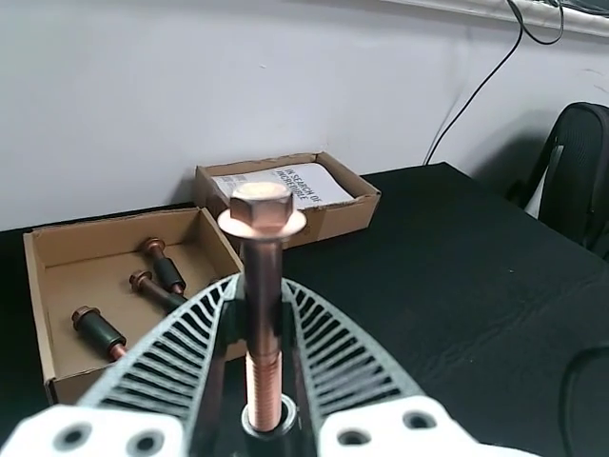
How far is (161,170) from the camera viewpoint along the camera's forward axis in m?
0.482

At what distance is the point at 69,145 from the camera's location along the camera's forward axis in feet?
1.334

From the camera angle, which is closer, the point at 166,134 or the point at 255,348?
the point at 255,348

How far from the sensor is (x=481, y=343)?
1.489ft

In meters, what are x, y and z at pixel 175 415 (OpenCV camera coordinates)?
(-0.022, 0.036, 0.080)

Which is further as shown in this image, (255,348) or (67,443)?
(255,348)

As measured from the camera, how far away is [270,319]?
0.392 ft

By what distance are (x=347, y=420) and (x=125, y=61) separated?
0.396 meters

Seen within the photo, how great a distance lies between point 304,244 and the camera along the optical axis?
1.706 ft

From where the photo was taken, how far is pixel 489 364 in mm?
430

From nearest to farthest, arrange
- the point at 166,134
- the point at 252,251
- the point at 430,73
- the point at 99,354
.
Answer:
the point at 252,251 → the point at 99,354 → the point at 166,134 → the point at 430,73

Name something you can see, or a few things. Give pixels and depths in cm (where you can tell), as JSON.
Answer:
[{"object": "copper bolt", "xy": [263, 214], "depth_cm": 10.7}, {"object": "cardboard box", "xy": [56, 244]}]

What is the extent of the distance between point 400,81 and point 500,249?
0.288 metres

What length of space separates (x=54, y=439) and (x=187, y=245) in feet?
1.312

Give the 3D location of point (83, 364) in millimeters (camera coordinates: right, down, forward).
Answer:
(-156, 106, 320)

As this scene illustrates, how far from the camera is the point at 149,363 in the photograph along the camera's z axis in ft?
0.297

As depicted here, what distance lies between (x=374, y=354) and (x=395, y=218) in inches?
22.13

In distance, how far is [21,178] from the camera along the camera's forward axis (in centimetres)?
40.2
